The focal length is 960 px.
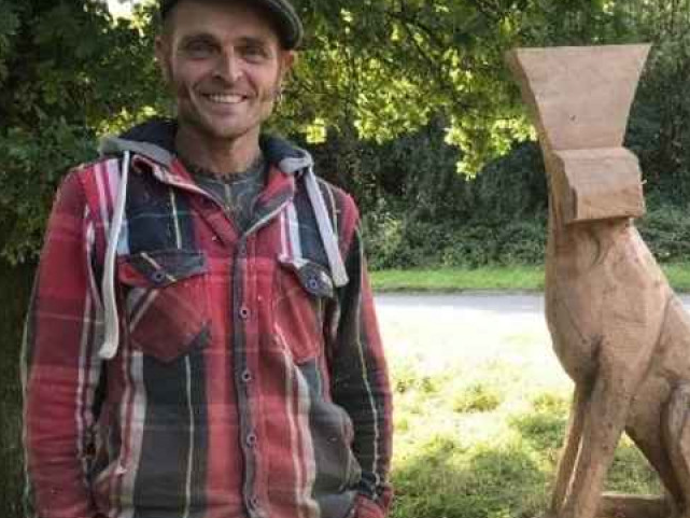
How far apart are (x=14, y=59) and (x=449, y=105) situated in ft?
7.28

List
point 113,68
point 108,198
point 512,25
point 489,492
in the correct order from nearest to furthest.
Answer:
point 108,198 → point 113,68 → point 512,25 → point 489,492

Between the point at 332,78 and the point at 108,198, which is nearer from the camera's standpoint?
the point at 108,198

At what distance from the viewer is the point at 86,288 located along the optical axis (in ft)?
5.02

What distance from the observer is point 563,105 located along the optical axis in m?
2.42

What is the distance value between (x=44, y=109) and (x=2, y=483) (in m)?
1.92

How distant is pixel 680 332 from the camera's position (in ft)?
8.46

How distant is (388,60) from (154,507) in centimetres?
343

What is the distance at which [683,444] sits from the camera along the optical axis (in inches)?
98.4

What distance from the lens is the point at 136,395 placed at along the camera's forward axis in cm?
152

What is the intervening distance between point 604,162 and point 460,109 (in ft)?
9.12

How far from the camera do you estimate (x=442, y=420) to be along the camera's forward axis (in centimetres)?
634

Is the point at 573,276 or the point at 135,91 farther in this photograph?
the point at 135,91

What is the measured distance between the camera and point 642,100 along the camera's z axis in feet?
67.8

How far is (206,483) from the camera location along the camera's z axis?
151 centimetres

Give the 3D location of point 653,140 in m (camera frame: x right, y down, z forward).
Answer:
(6.67, -2.56, 20.41)

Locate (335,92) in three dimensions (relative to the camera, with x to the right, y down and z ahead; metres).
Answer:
(-0.06, -0.97, 5.53)

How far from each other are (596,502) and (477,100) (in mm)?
2825

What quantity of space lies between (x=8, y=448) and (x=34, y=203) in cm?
183

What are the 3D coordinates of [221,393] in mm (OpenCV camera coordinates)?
(-195, 212, 1518)

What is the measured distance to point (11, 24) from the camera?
111 inches

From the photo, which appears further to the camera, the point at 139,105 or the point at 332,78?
the point at 332,78

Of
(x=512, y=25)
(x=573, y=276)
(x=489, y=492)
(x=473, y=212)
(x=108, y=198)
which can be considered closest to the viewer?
(x=108, y=198)
